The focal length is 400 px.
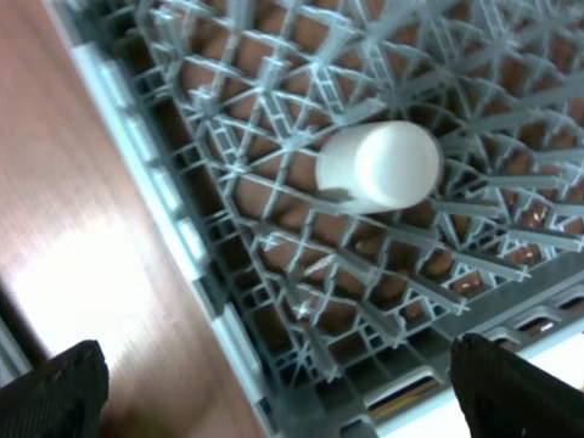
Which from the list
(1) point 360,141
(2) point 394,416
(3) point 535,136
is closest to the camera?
(1) point 360,141

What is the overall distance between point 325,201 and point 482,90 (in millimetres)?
180

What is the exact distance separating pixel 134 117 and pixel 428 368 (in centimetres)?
29.6

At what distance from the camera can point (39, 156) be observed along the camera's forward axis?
12.69 inches

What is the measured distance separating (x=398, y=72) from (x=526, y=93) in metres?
0.12

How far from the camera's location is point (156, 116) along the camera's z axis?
12.55 inches

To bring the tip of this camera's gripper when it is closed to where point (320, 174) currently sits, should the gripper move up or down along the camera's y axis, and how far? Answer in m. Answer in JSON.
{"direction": "up", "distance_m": 0.070}

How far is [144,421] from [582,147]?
1.567 ft

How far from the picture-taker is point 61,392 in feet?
0.25

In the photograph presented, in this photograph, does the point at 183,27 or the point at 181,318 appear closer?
the point at 183,27

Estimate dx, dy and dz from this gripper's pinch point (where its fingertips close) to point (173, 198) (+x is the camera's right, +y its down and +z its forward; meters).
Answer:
(-0.079, -0.048, 0.183)

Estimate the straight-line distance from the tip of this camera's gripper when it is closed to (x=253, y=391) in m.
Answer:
0.19

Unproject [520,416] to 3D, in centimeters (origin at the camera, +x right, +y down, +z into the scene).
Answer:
(3.8, 3.3, 6.7)

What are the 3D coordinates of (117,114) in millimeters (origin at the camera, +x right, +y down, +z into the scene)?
(-106, -63, 234)

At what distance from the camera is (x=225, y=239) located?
335mm

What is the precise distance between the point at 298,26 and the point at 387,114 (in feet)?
0.35

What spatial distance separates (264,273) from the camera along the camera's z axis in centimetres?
34.2

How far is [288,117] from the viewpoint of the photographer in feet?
1.10

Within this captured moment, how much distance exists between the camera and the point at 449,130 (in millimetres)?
363

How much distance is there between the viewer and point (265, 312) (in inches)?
13.95

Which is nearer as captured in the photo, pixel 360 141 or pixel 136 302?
pixel 360 141

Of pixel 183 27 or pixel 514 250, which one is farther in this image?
pixel 514 250

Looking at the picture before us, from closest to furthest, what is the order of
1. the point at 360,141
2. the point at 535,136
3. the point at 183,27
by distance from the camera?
the point at 360,141
the point at 183,27
the point at 535,136

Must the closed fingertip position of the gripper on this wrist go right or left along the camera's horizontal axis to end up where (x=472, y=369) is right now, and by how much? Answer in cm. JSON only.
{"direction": "right", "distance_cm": 4.3}

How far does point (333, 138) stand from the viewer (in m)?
0.32

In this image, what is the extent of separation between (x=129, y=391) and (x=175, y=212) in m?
0.19

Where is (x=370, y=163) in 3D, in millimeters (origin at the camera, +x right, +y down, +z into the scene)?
(49, -35, 254)
